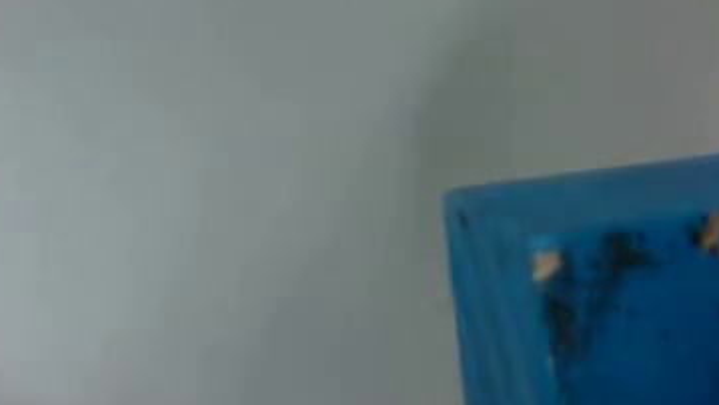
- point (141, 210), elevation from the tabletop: 0.0 centimeters
